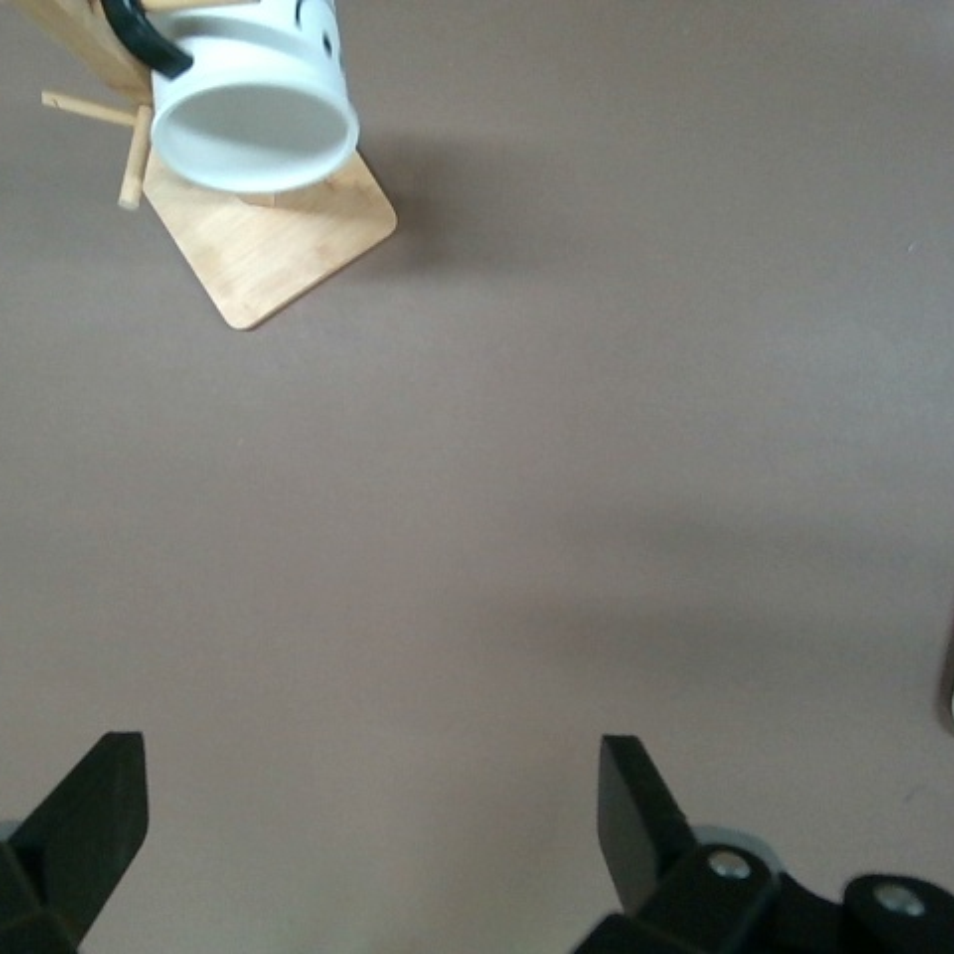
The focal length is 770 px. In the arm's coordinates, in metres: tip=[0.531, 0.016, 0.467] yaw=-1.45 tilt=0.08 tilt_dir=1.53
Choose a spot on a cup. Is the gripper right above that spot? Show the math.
Cup: at (259, 118)
Where the gripper would land: (454, 517)
Error right in the image ~ -0.076 m
Error up in the image ~ 0.217 m
Image right, in the arm's axes = (cos(yaw), sin(yaw)) = (cos(-1.45), sin(-1.45)) = (0.121, -0.993)
Image up, in the arm's axes = (-sin(yaw), cos(yaw)) = (0.993, 0.121)
Move = error right * image right + error up * image up = -0.076 * (0.121, -0.993) + 0.217 * (0.993, 0.121) = (0.206, 0.102) m
Goal = tip + move = (0.531, 0.016) + (0.206, 0.102) = (0.737, 0.118) m
Length of the move = sqrt(0.206**2 + 0.102**2) = 0.230 m
Lined up (within 0.02 m)? 0.230 >= 0.02, so no
